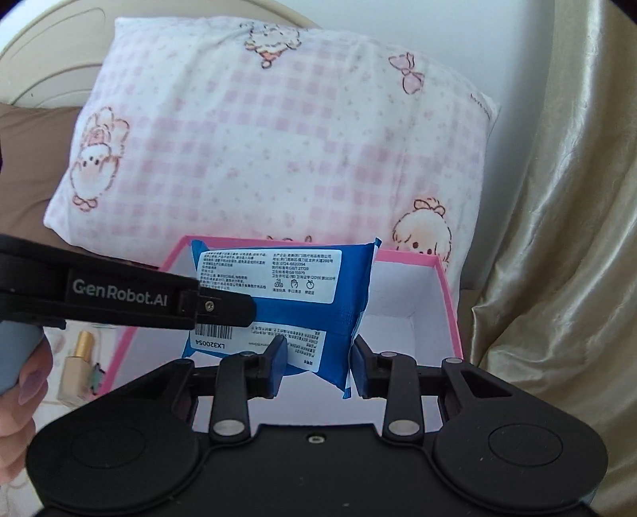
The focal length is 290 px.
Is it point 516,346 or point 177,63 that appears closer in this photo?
point 177,63

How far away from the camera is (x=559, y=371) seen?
1.204ft

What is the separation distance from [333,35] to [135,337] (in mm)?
444

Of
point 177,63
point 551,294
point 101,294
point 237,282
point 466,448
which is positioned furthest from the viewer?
point 551,294

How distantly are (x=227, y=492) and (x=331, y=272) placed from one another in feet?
0.38

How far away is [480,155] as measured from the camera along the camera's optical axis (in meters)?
0.36

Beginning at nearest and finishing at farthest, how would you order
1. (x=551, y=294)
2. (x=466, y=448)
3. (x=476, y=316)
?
(x=466, y=448) → (x=551, y=294) → (x=476, y=316)

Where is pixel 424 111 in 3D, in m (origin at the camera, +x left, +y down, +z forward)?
(-0.145, -0.218, 0.333)

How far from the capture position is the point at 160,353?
275mm

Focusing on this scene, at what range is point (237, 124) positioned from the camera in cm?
33.2

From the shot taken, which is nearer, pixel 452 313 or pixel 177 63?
pixel 452 313

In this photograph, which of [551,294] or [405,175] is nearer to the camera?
[405,175]

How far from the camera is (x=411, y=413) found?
0.06 meters

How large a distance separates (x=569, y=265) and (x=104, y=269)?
0.58m

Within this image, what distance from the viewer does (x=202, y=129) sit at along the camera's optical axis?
328 millimetres

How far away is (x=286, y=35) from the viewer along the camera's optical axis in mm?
311

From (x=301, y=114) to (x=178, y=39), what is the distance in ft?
0.72

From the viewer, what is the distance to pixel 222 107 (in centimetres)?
32.3

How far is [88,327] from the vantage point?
0.34 meters

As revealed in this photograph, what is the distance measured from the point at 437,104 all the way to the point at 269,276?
350 millimetres

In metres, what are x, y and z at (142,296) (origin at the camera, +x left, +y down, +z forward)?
(0.055, 0.006, 0.083)

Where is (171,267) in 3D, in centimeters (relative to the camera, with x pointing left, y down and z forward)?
(15.3, -0.8, 28.9)

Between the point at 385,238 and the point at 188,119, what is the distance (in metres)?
0.30
